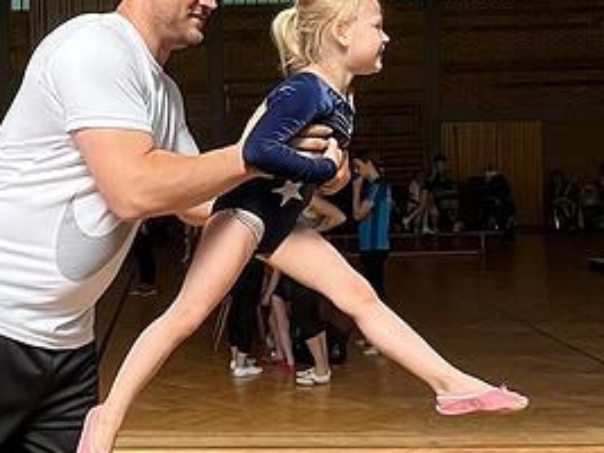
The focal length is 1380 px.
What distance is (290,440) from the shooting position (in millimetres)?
4965

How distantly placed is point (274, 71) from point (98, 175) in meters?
20.9

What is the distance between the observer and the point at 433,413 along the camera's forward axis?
6869mm

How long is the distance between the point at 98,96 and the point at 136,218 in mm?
208

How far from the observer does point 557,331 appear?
34.0 ft

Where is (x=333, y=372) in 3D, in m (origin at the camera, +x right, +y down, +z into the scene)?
(0.19, 0.89, 8.48)

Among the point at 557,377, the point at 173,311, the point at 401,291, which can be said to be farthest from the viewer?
the point at 401,291

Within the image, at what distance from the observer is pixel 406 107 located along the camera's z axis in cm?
2346

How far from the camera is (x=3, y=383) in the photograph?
2.35 meters

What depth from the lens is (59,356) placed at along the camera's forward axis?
7.95 ft

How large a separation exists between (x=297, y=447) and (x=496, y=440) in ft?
2.25

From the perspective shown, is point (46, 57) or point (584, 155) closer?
point (46, 57)

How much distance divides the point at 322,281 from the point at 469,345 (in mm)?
7088

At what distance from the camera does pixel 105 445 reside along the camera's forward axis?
95.5 inches

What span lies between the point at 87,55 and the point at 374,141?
21207mm

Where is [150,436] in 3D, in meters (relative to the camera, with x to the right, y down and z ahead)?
(-0.54, 0.75, 4.89)

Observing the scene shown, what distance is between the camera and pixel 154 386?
7834 mm

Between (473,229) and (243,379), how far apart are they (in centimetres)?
1349

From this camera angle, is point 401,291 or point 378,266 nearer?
point 378,266

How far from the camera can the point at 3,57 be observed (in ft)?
75.8

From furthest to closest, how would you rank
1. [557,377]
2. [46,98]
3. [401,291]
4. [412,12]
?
1. [412,12]
2. [401,291]
3. [557,377]
4. [46,98]

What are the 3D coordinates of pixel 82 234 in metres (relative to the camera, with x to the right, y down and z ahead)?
(-0.37, 0.01, 2.34)

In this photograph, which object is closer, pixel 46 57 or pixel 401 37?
pixel 46 57
